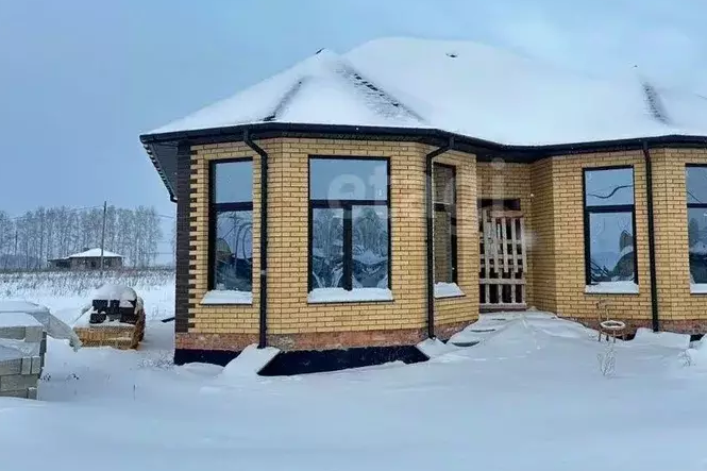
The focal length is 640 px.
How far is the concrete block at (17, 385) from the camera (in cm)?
618.8
